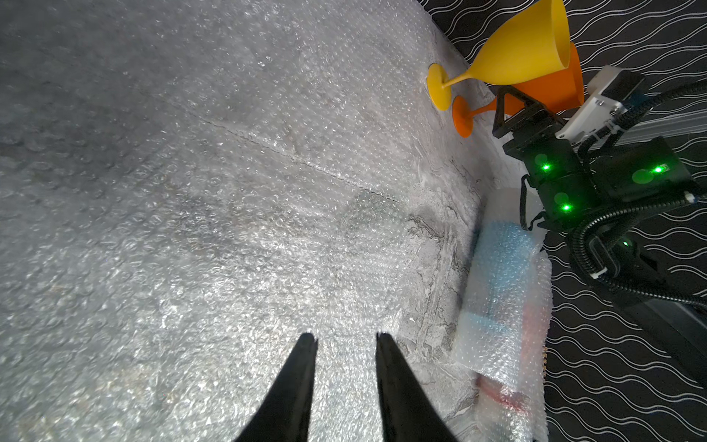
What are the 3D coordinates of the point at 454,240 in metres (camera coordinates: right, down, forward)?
(0.183, 0.046, 0.431)

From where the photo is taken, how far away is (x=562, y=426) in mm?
658

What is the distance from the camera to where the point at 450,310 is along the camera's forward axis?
41.8 cm

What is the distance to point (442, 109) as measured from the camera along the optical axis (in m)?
0.422

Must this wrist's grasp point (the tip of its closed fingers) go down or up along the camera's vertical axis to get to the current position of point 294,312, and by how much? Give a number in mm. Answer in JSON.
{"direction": "down", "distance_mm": 43}

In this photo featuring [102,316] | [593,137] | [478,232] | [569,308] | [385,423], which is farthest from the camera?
[569,308]

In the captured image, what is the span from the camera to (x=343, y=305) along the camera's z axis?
0.283 metres

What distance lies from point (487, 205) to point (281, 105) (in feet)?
1.462

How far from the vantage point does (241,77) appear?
0.730ft

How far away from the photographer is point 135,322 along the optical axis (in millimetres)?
174

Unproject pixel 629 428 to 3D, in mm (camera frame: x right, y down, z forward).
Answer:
(648, 471, 573)

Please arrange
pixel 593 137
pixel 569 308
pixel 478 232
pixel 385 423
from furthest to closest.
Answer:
1. pixel 569 308
2. pixel 478 232
3. pixel 593 137
4. pixel 385 423

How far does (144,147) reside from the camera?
18.0 centimetres

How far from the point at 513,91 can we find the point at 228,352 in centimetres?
49.2

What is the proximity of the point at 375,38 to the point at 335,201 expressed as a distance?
216mm

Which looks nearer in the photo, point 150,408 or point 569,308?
point 150,408

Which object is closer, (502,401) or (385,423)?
(385,423)

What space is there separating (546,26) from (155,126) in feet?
1.414

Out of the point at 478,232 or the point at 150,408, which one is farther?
the point at 478,232

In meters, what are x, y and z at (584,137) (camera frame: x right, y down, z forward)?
(0.320, -0.095, 0.335)

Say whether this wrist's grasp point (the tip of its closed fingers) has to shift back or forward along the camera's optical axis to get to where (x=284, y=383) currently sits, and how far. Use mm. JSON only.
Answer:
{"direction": "back", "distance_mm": 26}

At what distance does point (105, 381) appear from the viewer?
0.539 ft

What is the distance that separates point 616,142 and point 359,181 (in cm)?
33.8

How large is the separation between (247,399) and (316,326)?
0.267ft

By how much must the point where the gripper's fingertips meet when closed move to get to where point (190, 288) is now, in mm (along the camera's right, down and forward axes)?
(-125, 6, 100)

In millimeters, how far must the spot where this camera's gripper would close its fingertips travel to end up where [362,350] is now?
228

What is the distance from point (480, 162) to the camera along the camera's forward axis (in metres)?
0.502
